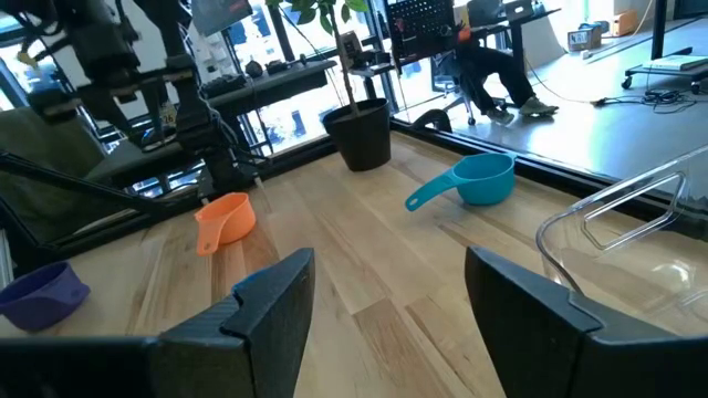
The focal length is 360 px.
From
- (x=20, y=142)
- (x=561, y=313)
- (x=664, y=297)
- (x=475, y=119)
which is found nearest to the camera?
(x=561, y=313)

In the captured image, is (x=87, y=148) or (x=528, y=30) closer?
(x=87, y=148)

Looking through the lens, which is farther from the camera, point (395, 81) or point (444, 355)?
point (395, 81)

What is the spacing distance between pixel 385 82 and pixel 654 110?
202.5 centimetres

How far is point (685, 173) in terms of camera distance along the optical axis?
0.747 ft

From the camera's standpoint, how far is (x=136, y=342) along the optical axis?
0.034 metres

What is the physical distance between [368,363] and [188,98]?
56.0 cm

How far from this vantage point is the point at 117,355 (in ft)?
0.111

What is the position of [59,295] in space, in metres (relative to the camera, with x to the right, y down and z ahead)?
(-0.389, 0.123, 0.458)

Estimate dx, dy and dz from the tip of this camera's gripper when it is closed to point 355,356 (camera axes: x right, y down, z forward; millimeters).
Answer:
(-14, 107, 178)

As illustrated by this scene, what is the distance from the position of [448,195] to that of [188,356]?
45.5 cm

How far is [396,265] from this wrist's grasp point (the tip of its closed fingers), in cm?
27.0

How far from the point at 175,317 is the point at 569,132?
269.3cm

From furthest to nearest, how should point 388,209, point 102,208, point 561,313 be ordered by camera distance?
point 102,208 > point 388,209 > point 561,313

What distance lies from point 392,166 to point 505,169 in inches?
8.61

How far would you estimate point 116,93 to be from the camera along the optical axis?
429 millimetres

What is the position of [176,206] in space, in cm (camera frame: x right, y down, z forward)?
(-36.0, 1.1, 69.9)

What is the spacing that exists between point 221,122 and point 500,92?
3.035 metres

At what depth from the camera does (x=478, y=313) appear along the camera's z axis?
0.315ft

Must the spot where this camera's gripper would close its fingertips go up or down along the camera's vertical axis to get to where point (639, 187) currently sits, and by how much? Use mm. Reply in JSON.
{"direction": "up", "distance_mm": 27}

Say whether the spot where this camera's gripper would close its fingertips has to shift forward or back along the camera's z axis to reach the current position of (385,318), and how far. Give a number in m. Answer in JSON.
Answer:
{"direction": "forward", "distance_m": 0.205}

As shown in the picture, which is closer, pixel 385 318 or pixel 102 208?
pixel 385 318

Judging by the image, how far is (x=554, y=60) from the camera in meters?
3.488

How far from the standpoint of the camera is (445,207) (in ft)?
1.470

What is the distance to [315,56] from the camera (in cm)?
123.6

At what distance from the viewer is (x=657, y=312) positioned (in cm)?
24.7

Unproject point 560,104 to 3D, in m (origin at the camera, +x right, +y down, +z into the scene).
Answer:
(1.643, -0.790, 2.920)
